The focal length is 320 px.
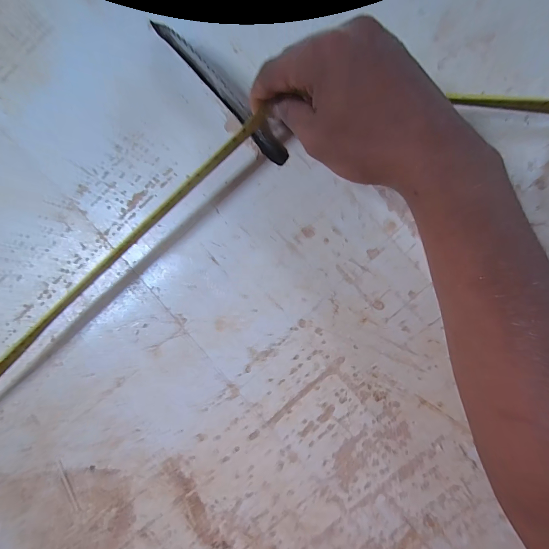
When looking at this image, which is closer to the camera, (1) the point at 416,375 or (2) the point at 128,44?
(1) the point at 416,375

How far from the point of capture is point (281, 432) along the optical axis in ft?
0.871

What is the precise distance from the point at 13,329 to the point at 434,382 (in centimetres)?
37.2

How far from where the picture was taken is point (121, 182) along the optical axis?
0.283 meters

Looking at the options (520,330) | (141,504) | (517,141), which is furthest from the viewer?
(141,504)

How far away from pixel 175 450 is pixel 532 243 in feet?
0.986

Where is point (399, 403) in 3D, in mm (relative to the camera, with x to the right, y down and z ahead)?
(99, 103, 252)

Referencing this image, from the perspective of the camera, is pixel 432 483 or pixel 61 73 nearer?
pixel 432 483

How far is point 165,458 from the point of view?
27.7cm

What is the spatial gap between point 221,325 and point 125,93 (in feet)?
0.717

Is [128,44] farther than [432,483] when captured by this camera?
Yes

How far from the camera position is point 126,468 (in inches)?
11.00

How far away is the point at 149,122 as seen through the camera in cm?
27.6

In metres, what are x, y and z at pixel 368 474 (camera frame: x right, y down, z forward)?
(0.076, 0.162, 0.256)

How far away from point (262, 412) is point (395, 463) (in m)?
0.113

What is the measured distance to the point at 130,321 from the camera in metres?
0.282

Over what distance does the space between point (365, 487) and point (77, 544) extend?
0.856 ft

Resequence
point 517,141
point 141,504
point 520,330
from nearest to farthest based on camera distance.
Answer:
point 520,330 → point 517,141 → point 141,504

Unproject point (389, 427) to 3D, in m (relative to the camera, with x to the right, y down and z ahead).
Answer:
(0.092, 0.123, 0.254)

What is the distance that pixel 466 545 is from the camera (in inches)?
9.64

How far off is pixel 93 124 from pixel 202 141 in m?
0.101

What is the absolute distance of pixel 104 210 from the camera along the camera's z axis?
28.4cm

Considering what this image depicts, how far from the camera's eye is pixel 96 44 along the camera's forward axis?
280 mm
